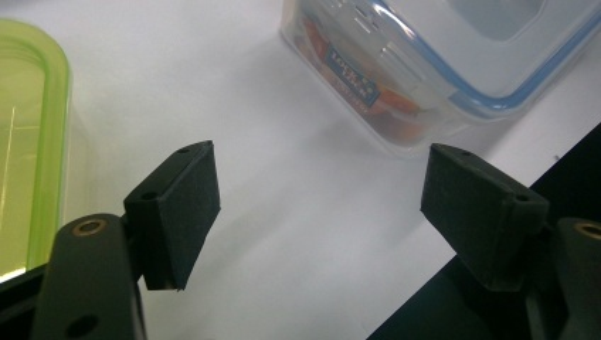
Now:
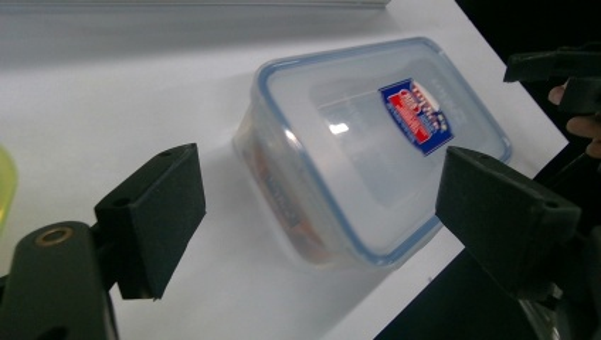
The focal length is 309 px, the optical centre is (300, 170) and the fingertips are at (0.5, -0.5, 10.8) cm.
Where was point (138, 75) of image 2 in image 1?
out of view
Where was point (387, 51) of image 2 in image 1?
out of view
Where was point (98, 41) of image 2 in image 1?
out of view
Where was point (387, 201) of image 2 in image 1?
[500, 34]
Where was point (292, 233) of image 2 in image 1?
[372, 113]
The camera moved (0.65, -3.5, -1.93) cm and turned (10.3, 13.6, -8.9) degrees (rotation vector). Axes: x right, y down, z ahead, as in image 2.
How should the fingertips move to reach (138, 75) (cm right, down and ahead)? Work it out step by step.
In image 1: out of view, so can't triangulate
Depth by eye: about 20.3 cm
Right of the camera: about -10.8 cm
Down from the camera: about -6.3 cm
Offset = (right, down, depth) - fingertips = (-10.8, -6.3, 20.3) - (0.5, -0.5, 10.8) = (-11.3, -5.8, 9.5) cm
Would the fingertips close on that exact spot? no
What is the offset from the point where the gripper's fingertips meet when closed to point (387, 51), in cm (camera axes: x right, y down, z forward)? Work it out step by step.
In image 1: out of view, so can't triangulate
Depth by eye: about 21.8 cm
Right of the camera = (x - centre x) * depth / focal length = (387 - 300) * 21.8 / 309 = 6.1 cm
Down from the camera = (y - centre y) * depth / focal length = (51 - 170) * 21.8 / 309 = -8.4 cm
Offset = (right, down, depth) - fingertips = (6.1, -8.4, 21.8) - (0.5, -0.5, 10.8) = (5.6, -7.9, 11.0) cm
Would the fingertips close on that exact spot? no
